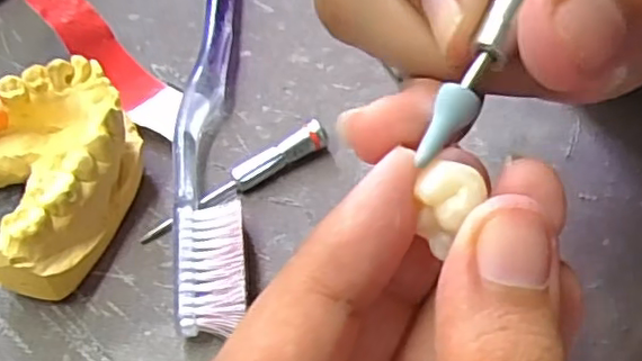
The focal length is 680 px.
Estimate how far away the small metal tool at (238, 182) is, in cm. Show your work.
Edge pixels: (143, 236), (326, 133)
True span parallel to the image plane ≈ 5.9 cm
Span in the image = sqrt((326 - 143)^2 + (236 - 133)^2) = 210 px
Depth = focal length * true span / span in the image = 680 * 5.9 / 210 = 19.1 cm
